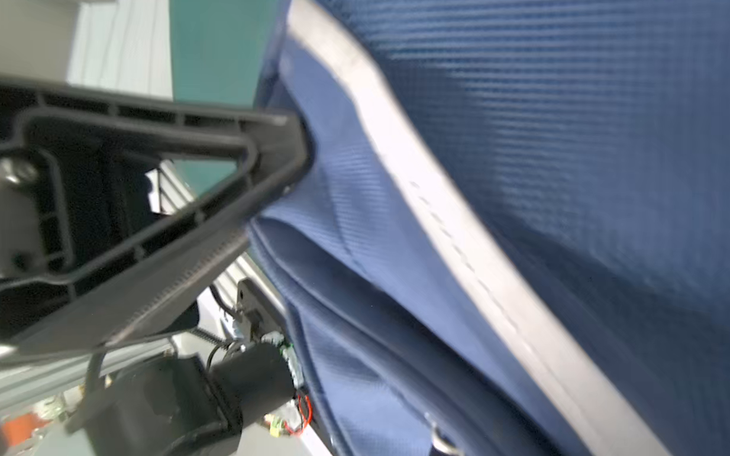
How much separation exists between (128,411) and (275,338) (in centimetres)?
12.2

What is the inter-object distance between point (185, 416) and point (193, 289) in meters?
0.237

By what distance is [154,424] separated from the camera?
0.326m

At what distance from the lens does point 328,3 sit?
0.281ft

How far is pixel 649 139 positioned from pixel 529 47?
0.022 metres

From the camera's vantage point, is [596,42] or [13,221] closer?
[596,42]

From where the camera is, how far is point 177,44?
489 mm

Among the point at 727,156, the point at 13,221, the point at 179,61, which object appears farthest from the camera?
the point at 179,61

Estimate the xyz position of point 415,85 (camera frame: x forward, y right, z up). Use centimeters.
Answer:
(7.1, 1.0, 2.4)

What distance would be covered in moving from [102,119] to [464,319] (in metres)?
0.099

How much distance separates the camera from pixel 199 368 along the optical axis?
362 millimetres

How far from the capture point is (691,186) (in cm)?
4.5

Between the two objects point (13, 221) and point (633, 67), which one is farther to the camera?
point (13, 221)

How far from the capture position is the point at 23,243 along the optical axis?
113 millimetres

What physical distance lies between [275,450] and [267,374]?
202 mm

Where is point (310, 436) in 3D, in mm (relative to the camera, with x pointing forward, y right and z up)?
(449, -52, -210)

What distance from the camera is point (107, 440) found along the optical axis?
12.56 inches

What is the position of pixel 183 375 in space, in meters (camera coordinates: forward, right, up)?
(0.348, -0.133, -0.108)

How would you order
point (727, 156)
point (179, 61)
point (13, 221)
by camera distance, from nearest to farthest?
point (727, 156) < point (13, 221) < point (179, 61)

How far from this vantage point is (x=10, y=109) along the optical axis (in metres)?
0.109

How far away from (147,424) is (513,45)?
353 millimetres

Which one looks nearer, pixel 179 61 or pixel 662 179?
pixel 662 179

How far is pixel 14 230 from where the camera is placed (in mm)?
112
